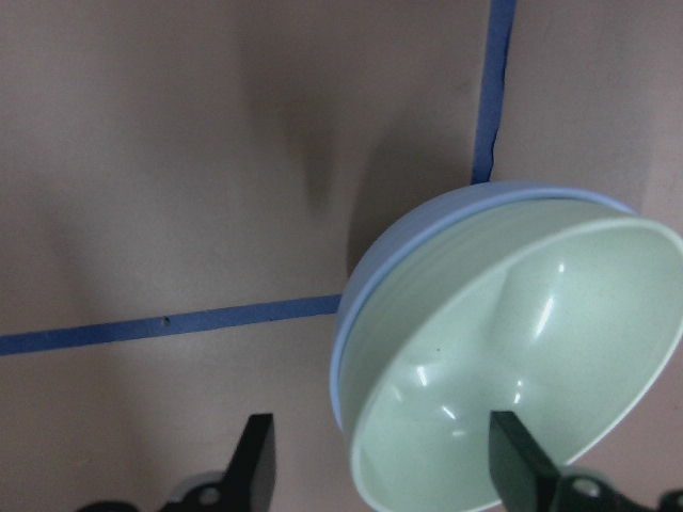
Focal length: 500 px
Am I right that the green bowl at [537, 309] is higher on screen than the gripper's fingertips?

yes

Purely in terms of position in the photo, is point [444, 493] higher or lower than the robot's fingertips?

lower

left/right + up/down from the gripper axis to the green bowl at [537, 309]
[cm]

7.5 right / 2.6 up

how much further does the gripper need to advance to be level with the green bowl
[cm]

6.6

